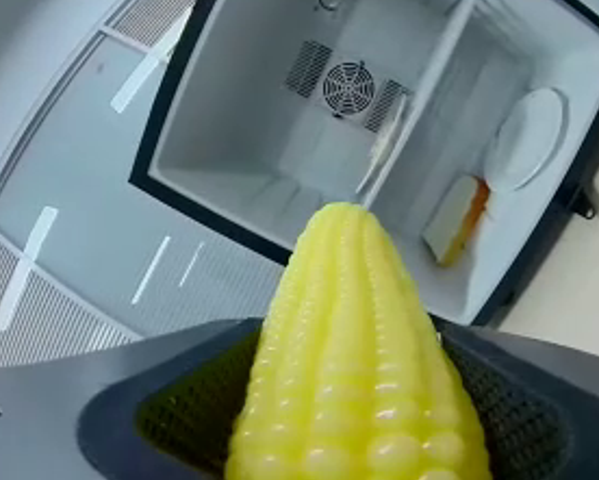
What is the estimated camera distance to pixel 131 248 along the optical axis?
134.3 centimetres

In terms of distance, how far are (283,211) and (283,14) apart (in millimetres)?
285

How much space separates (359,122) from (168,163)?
0.938 feet

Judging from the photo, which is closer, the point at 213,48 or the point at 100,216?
the point at 213,48

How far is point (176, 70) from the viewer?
300 millimetres

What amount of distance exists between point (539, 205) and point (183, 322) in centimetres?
132.4

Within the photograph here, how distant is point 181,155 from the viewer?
1.206 ft

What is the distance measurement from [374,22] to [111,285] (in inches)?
54.65

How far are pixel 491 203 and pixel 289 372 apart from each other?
40.0 centimetres

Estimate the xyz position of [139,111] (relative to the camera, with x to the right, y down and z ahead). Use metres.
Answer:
(-0.742, -0.549, 1.368)

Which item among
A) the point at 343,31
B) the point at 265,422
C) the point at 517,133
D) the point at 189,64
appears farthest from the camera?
the point at 343,31

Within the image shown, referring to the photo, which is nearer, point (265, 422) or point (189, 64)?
point (265, 422)

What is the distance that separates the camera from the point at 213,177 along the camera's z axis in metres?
0.40

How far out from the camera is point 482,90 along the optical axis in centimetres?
41.4

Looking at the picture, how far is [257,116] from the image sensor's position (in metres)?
0.50

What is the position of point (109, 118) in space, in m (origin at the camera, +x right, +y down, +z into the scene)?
(-0.888, -0.515, 1.360)

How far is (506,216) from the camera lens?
0.35 m

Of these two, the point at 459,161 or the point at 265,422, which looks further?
the point at 459,161

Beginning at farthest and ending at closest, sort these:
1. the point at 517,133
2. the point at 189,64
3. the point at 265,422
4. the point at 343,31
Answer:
the point at 343,31, the point at 517,133, the point at 189,64, the point at 265,422

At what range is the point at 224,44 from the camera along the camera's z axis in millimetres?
318

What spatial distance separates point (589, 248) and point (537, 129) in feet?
0.51

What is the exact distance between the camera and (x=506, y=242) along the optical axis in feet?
1.10

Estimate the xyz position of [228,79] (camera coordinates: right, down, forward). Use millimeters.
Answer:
(-93, -194, 374)
